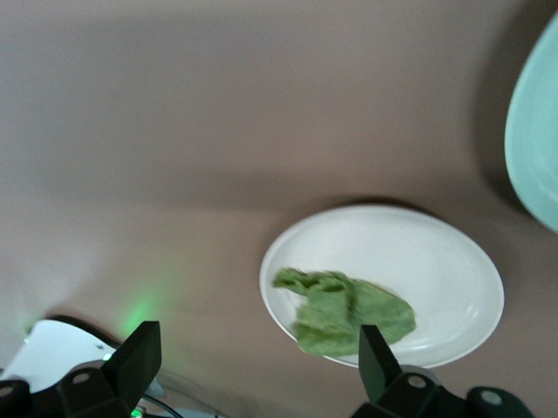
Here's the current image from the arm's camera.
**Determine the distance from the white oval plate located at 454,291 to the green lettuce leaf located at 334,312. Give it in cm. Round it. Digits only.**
10

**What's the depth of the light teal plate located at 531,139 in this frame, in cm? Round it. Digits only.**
19

